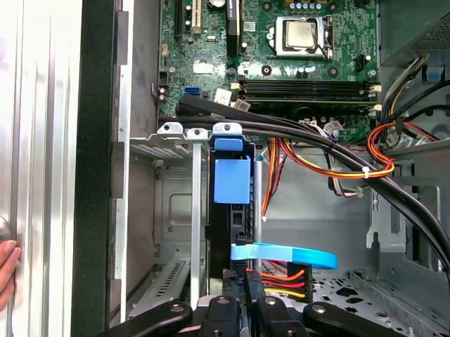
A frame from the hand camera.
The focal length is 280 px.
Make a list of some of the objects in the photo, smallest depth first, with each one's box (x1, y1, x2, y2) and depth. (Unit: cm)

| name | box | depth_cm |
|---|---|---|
| blue plastic strap | [231, 242, 338, 269] | 16.0 |
| blue plastic strap | [214, 138, 243, 152] | 16.3 |
| red and yellow wire | [262, 138, 277, 216] | 25.0 |
| red and yellow wire | [278, 140, 394, 179] | 25.2 |
| red and yellow wire | [366, 121, 438, 164] | 27.1 |
| black RAM slot | [240, 80, 369, 101] | 30.2 |
| black RAM slot | [241, 97, 373, 105] | 30.5 |
| green motherboard | [159, 0, 378, 141] | 31.3 |

